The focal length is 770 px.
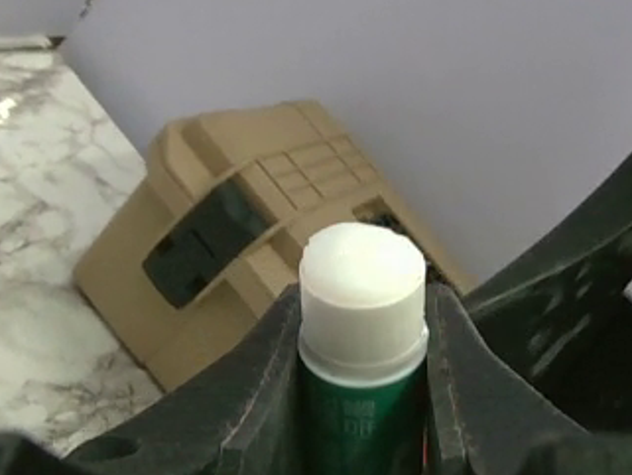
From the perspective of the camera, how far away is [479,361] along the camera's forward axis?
101 millimetres

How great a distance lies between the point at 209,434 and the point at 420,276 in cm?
4.0

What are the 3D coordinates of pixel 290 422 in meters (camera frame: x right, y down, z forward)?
(-0.003, 0.026, 0.112)

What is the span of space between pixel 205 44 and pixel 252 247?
388mm

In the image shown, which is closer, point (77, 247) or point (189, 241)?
point (189, 241)

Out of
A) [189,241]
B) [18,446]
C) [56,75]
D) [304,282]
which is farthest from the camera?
[56,75]

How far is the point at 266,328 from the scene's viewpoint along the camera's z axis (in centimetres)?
12.0

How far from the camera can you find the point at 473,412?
85mm

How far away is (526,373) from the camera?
8.41 inches

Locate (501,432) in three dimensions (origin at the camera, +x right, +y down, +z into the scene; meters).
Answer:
(0.019, 0.020, 0.078)

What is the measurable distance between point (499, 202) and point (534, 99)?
111 mm

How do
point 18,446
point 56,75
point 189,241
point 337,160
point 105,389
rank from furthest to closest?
1. point 56,75
2. point 337,160
3. point 105,389
4. point 189,241
5. point 18,446

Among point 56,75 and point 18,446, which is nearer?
point 18,446

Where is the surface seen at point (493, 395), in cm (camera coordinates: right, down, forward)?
(2.1, 1.9, 9.0)

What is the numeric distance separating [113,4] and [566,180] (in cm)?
57.1

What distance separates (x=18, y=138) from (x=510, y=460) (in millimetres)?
794

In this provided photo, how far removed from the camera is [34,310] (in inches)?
26.45

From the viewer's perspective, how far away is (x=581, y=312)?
8.28 inches

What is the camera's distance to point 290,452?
114mm

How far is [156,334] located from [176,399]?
1.971 feet

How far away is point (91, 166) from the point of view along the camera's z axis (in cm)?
84.2

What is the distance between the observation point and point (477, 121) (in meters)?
0.77

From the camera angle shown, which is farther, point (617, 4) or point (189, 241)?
point (617, 4)
